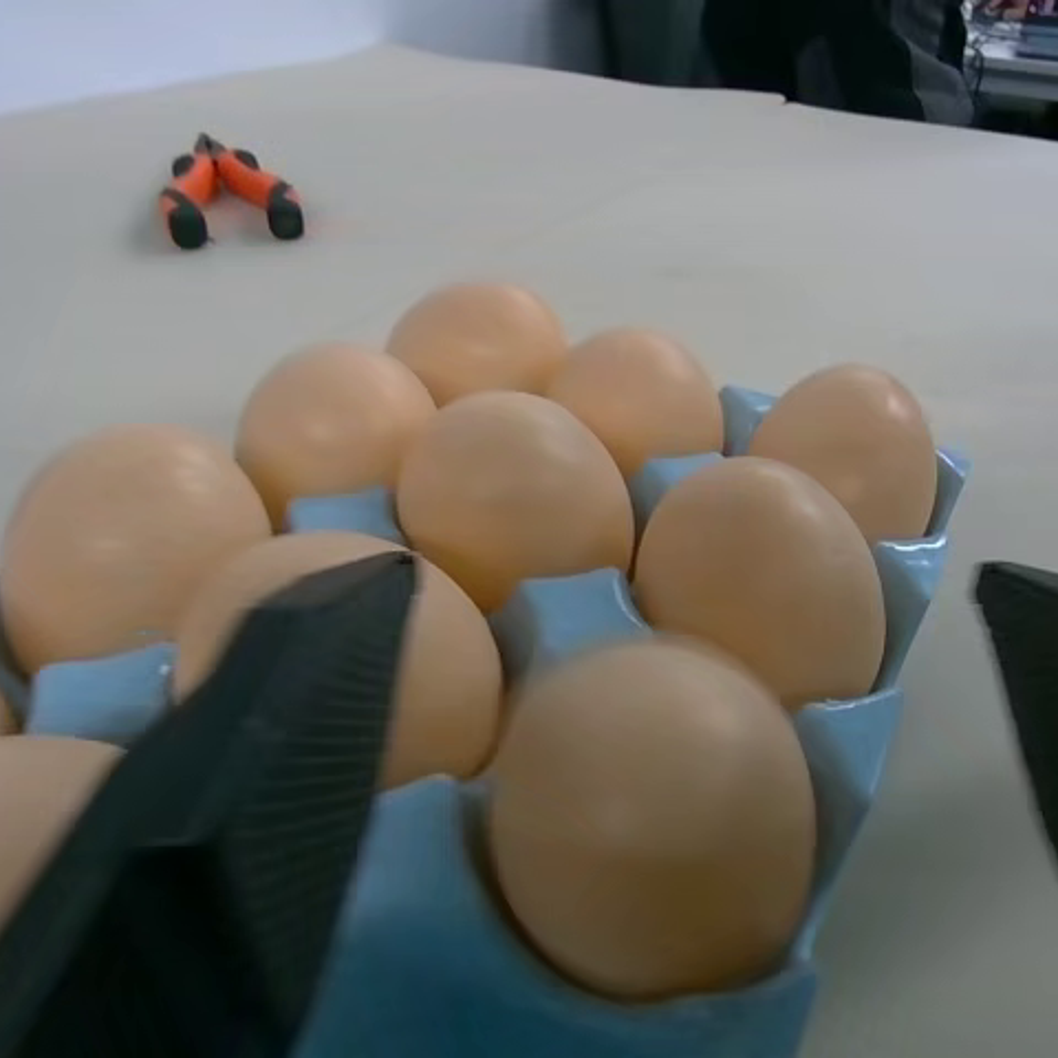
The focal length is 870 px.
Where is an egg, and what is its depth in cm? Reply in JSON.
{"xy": [651, 814], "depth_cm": 9.6}
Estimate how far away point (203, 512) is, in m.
0.148
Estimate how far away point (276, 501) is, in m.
0.172
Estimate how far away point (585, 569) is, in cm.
15.4
